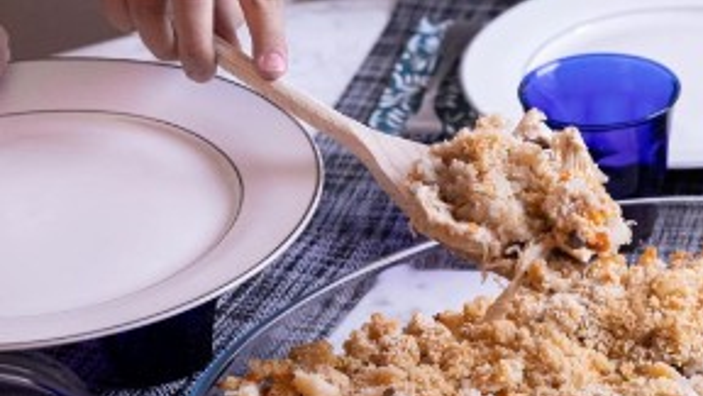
What's the depth to the wooden spoon @ [360, 145]? Roughly is fine.

About 123 centimetres

